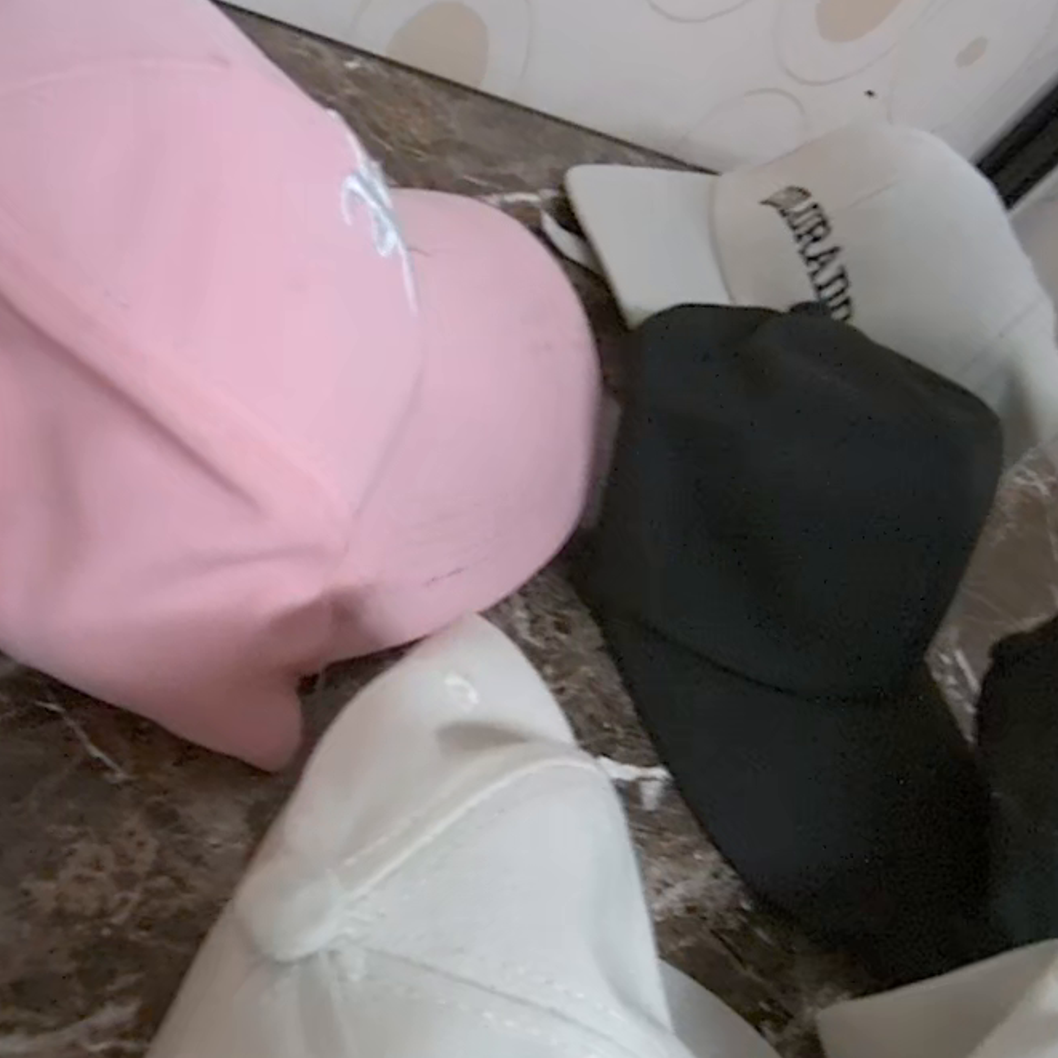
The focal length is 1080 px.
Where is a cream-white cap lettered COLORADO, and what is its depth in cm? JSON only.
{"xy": [869, 224], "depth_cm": 45.2}
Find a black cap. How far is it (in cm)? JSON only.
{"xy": [805, 471], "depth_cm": 33.3}
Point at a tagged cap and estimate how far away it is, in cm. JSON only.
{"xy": [197, 391], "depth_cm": 21.7}
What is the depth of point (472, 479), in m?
0.32
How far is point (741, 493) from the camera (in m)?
0.34
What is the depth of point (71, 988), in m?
0.22
